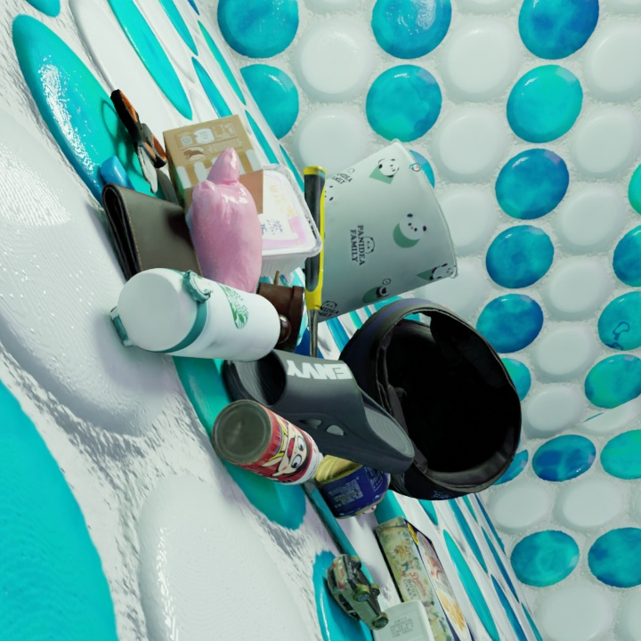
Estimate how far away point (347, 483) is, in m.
0.915
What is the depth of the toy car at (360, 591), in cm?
78.0
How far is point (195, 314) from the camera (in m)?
0.640
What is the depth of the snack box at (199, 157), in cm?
94.1
